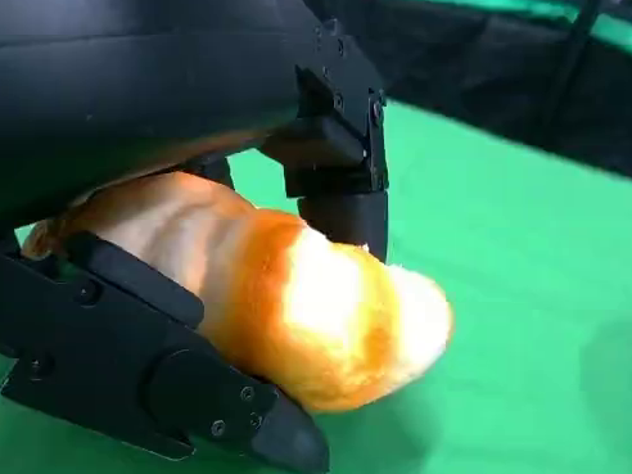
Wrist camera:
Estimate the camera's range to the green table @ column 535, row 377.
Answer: 7.5in from the camera.
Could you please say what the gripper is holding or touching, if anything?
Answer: The gripper is holding a golden-brown and pale object that looks like a bread roll.
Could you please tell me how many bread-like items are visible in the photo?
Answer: There is one bread-like item visible.
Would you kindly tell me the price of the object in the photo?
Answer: I'm sorry, but I can't tell its price from the photo.
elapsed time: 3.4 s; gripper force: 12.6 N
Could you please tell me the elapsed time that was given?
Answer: The elapsed time given is 3.4 s.
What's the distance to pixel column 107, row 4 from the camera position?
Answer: Close to 2.5in.
